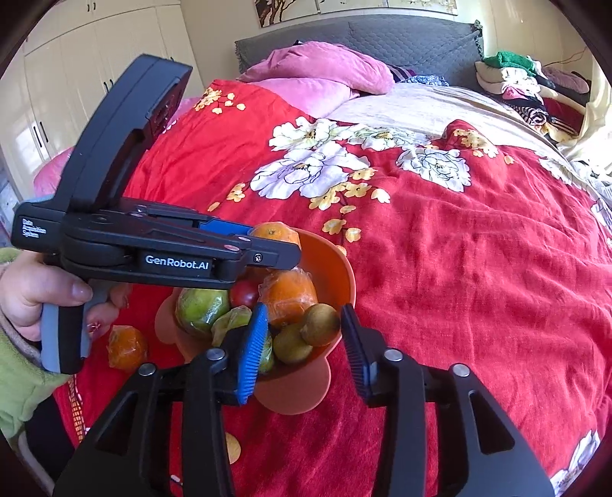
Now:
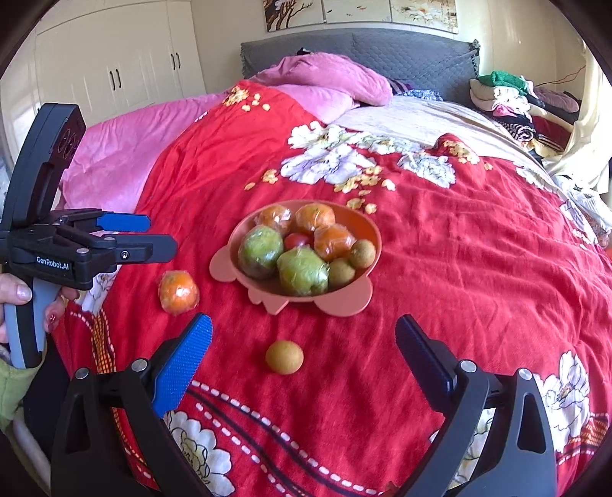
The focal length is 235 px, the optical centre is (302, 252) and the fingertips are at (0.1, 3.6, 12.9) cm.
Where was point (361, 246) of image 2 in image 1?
[318, 313]
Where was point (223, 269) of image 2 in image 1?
[164, 329]
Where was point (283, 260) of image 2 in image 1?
[217, 329]
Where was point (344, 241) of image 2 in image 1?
[296, 304]
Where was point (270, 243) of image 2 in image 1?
[207, 301]
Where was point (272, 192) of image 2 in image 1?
[236, 213]
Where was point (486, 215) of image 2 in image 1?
[514, 235]
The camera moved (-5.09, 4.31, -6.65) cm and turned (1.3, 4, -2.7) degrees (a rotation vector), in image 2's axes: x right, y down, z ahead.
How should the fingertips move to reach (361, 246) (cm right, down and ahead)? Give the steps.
Match in image 1: (318, 313)
Lens distortion: small
Without the rotation = (318, 313) rotated by (-1.3, -4, 2.7) degrees = (299, 319)
Parallax in y = 319 − 246 = 73 px
Pixels from centre = 319 − 252 = 67 px
Depth = (focal length × move down − pixels from centre × move ahead) / parallax = (235 × 4.31 − 67 × (-6.65)) / 73 = (1012.85 − (-445.55)) / 73 = 1458.4 / 73 = 20.0 cm
Right of the camera = (x − centre x) × depth / focal length = (361 − 302) × 20.0 / 235 = 5.0 cm
Down from the camera = (y − centre y) × depth / focal length = (246 − 252) × 20.0 / 235 = -0.5 cm
Offset = (right, down, depth) − fingertips = (5.0, -0.5, 20.0) − (0.1, 3.6, 12.9) = (4.9, -4.1, 7.1) cm
Is that point where the fingertips would close? no
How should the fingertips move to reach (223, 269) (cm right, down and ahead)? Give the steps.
Match in image 1: (164, 329)
Lens distortion: too large to triangulate
Depth ≈ 22.1 cm
Right of the camera ≈ -7.8 cm
Down from the camera ≈ 1.7 cm
Offset = (right, down, depth) − fingertips = (-7.8, 1.7, 22.1) − (0.1, 3.6, 12.9) = (-7.9, -1.9, 9.2) cm
Is that point where the fingertips would close? no
